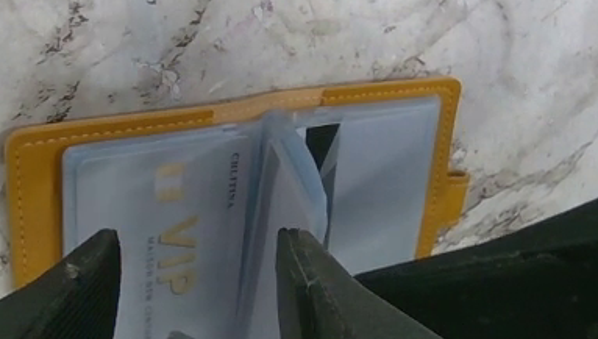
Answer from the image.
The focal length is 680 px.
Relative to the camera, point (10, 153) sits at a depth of 16.4 centimetres.
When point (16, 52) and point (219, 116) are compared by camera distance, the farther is point (219, 116).
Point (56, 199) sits 17.6 centimetres from the camera.
